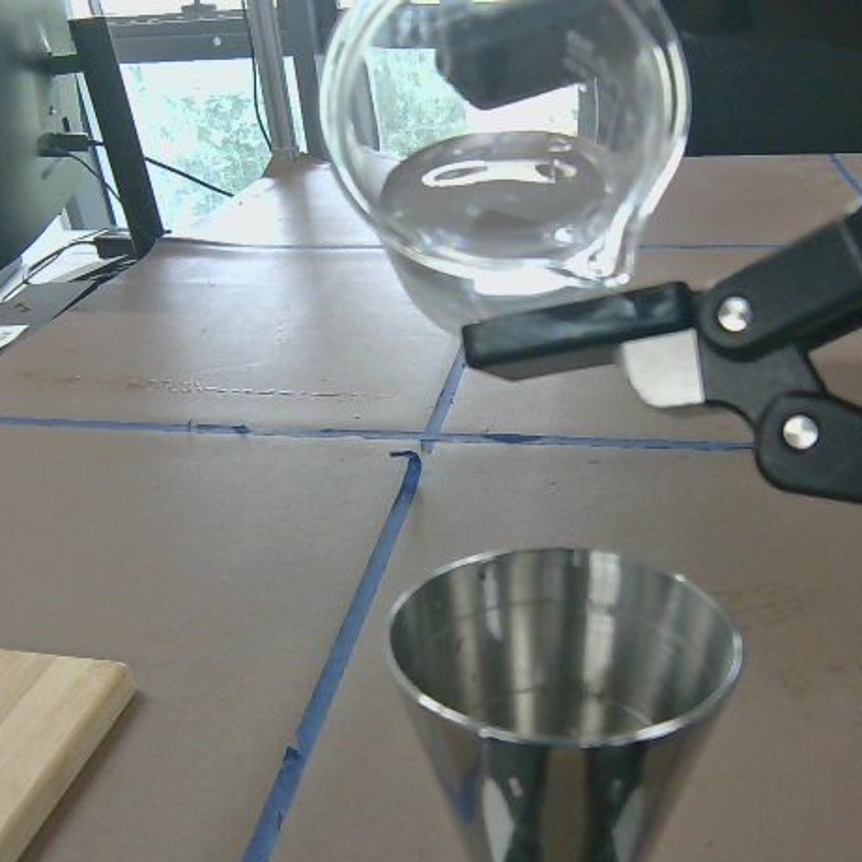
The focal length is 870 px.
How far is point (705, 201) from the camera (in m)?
1.03
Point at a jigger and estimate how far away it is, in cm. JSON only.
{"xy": [565, 674], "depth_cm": 19.6}
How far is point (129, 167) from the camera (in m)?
1.03
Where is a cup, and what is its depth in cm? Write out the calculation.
Position in the image: (444, 111)
Opposite edges: (333, 166), (675, 166)
Span in pixels = 675 - 333 = 342 px
Actual span: about 5.4 cm
Depth = focal length * actual span / span in pixels = 870 * 5.4 / 342 = 13.7 cm
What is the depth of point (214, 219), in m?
1.07
